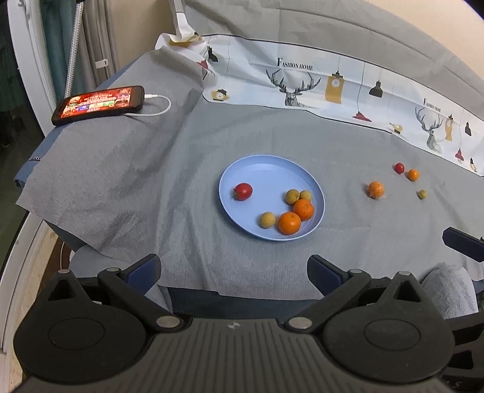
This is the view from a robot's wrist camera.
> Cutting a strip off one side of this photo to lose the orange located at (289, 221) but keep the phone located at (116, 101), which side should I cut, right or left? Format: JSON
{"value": "right"}
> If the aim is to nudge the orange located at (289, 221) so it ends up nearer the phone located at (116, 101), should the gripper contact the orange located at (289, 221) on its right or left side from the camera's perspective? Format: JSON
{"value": "right"}
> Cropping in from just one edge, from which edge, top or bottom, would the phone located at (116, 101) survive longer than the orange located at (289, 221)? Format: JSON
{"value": "bottom"}
